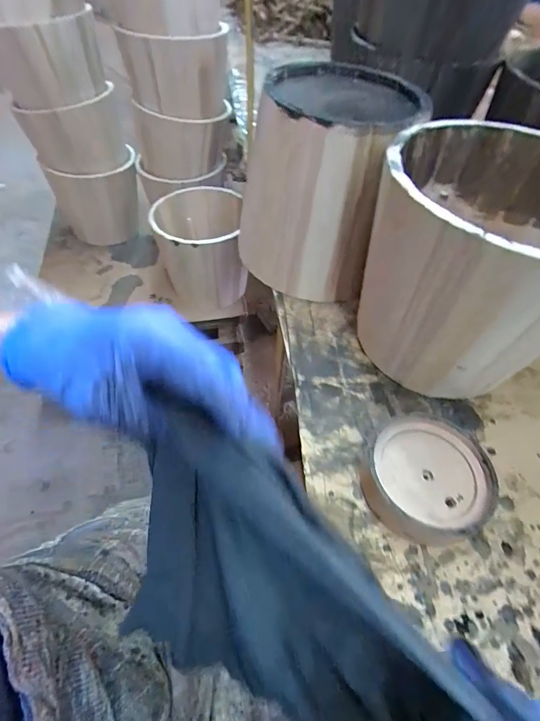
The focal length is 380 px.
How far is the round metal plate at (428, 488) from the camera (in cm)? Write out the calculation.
Opposite edges: (360, 481), (498, 481)
Physical span ~ 12.3 cm
Apparent span = 498 - 360 = 138 px
Distance from the camera = focal length * physical span / apparent span = 380 * 12.3 / 138 = 33.9 cm
